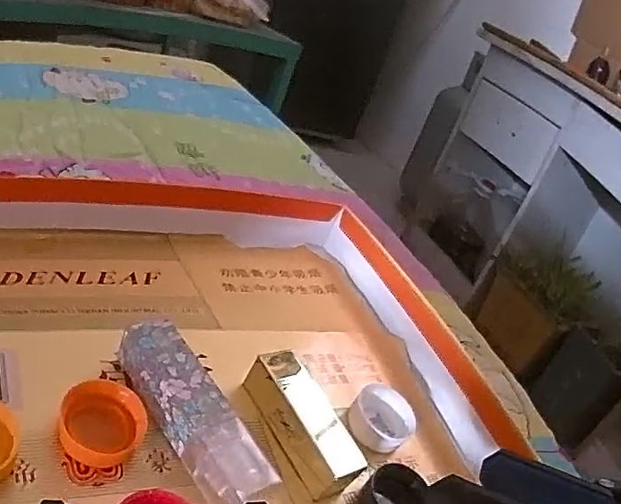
Compare pixel (437, 38) with pixel (239, 160): which one is closer to the camera? pixel (239, 160)
How far from the camera would you say pixel (604, 298) is? (in feet) Leave out the unit. 4.5
If I drew a straight line from pixel (604, 298) to pixel (539, 192), how long would it be? (in feet) Leave out the unit. 1.1
Is pixel (383, 362) nearer the camera than pixel (539, 192), or is it the reverse? pixel (383, 362)
farther from camera: pixel (470, 296) or pixel (20, 437)? pixel (470, 296)
